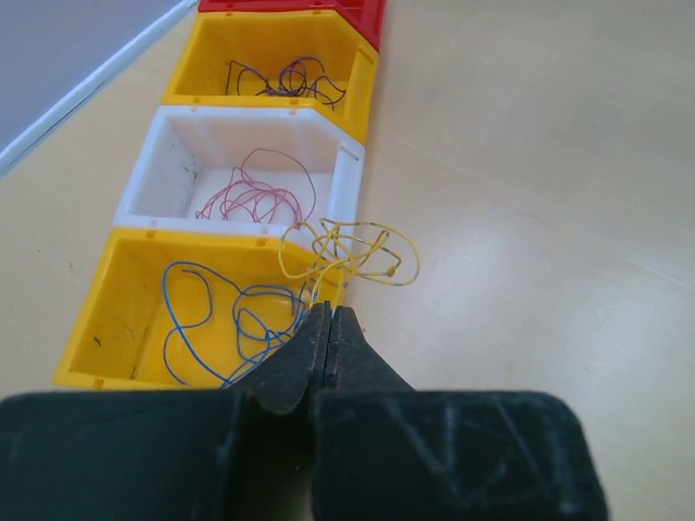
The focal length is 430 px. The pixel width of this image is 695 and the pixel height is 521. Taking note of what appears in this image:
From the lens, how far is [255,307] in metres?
0.363

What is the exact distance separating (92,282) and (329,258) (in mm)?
173

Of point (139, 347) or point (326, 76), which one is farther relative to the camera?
point (326, 76)

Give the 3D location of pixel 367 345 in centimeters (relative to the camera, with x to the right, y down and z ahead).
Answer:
(0.4, 2.0, 10.5)

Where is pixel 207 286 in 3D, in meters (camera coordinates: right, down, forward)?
(-0.125, 0.017, 0.371)

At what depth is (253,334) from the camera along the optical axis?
0.354m

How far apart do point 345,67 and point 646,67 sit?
304 millimetres

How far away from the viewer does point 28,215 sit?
1.425 feet

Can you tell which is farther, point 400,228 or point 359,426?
point 400,228

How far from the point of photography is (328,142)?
368 mm

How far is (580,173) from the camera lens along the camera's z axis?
0.384 m

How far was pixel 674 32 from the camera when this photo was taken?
0.437 meters

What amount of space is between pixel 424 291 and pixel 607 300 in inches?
5.73

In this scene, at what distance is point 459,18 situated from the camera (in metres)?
0.480

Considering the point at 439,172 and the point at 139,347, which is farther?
the point at 439,172

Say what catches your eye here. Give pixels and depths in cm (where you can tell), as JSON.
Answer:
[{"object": "white bin", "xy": [147, 180], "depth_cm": 34.6}, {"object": "table", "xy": [542, 218], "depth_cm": 37.1}, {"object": "crumpled yellow wire", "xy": [344, 251]}]

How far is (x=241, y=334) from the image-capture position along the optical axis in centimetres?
35.5

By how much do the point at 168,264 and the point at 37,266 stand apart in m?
0.168
